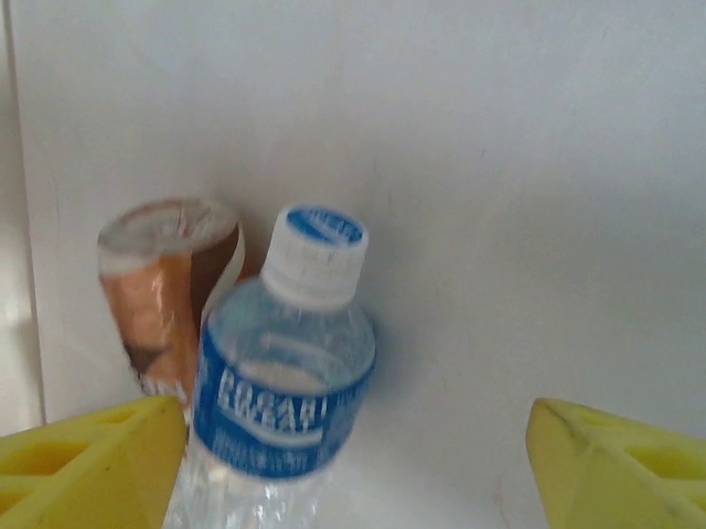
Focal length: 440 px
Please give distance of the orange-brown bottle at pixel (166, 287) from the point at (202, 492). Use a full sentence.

The distance separating the orange-brown bottle at pixel (166, 287) and the point at (202, 492) is roughly 3.3 inches.

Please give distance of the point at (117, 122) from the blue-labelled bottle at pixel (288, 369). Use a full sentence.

The distance separating the point at (117, 122) and the blue-labelled bottle at pixel (288, 369) is roughly 8.5 inches.

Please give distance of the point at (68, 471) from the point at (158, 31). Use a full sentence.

The distance separating the point at (68, 471) and the point at (158, 31) is roughly 8.6 inches.

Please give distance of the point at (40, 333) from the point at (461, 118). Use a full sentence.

The distance separating the point at (40, 333) and the point at (461, 118) is roughly 21.3 inches.

